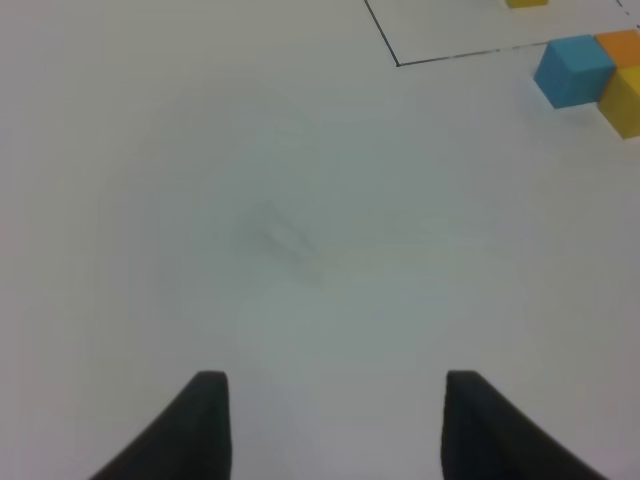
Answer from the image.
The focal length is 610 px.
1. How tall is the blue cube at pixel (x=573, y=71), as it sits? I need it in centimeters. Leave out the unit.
3.6
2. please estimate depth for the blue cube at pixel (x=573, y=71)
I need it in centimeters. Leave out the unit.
48.0
